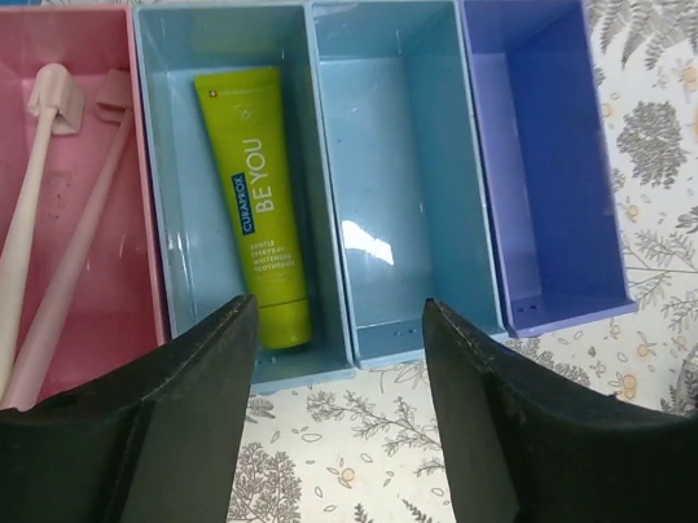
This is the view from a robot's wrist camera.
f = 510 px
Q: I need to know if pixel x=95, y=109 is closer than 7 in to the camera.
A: No
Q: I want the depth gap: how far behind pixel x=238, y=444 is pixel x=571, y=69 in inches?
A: 5.9 in
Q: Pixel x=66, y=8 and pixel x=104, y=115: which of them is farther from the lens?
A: Pixel x=104, y=115
